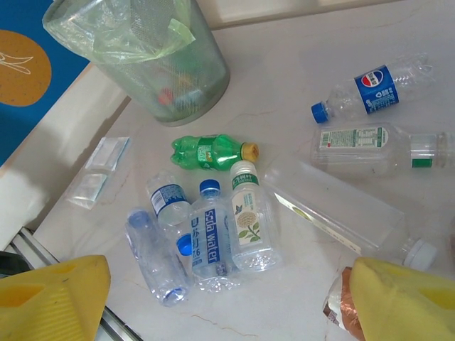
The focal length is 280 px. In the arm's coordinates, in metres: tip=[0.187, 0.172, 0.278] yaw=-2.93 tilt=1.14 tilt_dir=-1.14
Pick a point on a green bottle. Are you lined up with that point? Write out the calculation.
Green bottle: pixel (214, 152)
Going straight down, the gripper lands at: (340, 338)
Gap right in the picture ≈ -0.128 m
Gap up in the picture ≈ 0.256 m
Picture right, in the arm's axes = (cos(yaw), sin(yaw)) = (cos(-2.93), sin(-2.93)) = (-0.978, -0.210)
Picture up, in the arm's axes = (-sin(yaw), cos(yaw)) = (0.210, -0.978)
Move = gap right × picture right + gap up × picture up = -0.128 × (-0.978, -0.210) + 0.256 × (0.210, -0.978) = (0.179, -0.223) m
Target = tip + move = (0.187, 0.172) + (0.179, -0.223) = (0.366, -0.051) m
Length of the move = √(0.179² + (-0.223)²) = 0.286 m
Lined up (within 0.02 m)? 0.286 ≥ 0.02, so no
